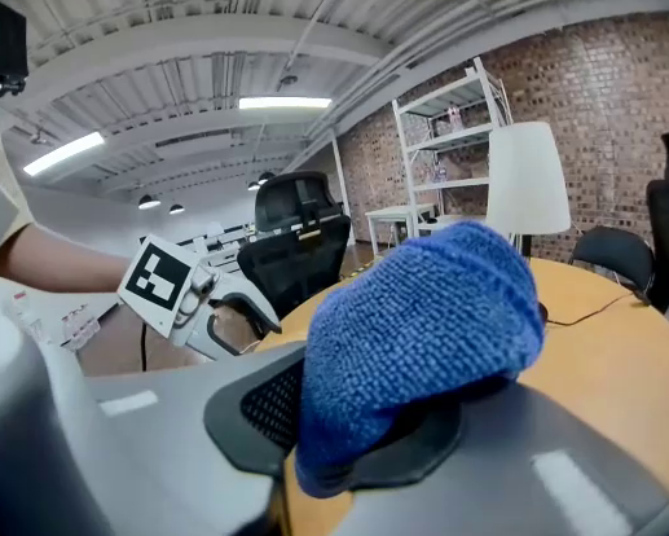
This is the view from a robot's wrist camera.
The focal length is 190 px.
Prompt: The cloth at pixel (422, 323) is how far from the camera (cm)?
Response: approx. 5.5 centimeters

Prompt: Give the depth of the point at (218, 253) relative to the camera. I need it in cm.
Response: approx. 211.3 centimeters

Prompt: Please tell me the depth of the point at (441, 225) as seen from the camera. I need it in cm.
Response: approx. 173.5 centimeters

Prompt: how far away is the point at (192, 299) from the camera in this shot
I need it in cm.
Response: approx. 18.7 centimeters

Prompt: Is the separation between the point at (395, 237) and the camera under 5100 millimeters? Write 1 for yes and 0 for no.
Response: 1

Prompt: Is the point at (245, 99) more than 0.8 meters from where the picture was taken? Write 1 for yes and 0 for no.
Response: 1

